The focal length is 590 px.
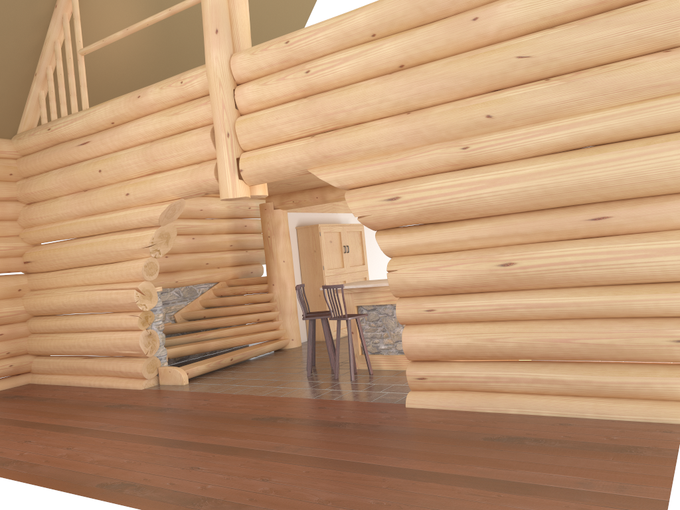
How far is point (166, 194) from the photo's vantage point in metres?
8.47

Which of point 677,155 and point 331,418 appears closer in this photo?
point 677,155

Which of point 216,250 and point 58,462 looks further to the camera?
point 216,250

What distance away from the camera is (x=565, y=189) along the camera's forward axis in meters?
5.42

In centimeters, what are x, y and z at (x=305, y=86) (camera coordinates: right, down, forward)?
(-42, -203, 711)

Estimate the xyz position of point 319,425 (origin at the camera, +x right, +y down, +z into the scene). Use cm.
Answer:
(-21, 174, 602)

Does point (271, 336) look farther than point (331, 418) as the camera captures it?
Yes

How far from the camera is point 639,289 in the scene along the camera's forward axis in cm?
521

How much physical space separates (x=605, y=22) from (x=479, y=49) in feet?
3.95

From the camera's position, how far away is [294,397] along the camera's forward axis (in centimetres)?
737

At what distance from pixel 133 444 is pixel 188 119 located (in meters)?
4.40

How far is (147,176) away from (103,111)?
4.51 feet

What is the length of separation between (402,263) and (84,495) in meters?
3.70

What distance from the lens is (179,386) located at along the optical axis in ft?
28.9

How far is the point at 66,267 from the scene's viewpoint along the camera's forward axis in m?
10.1

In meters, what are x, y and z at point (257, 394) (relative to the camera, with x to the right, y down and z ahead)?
(-1.09, 1.84, 7.73)

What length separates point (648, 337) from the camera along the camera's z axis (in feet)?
16.8

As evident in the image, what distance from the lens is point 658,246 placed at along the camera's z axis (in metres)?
5.06

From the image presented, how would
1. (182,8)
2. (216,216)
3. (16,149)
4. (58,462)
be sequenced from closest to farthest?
(58,462) < (182,8) < (16,149) < (216,216)

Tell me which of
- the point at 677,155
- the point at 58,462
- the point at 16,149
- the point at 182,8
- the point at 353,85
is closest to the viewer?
the point at 677,155

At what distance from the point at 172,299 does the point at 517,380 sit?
287 inches

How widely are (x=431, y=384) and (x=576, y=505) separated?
8.77ft

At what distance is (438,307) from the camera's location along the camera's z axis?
20.4 ft
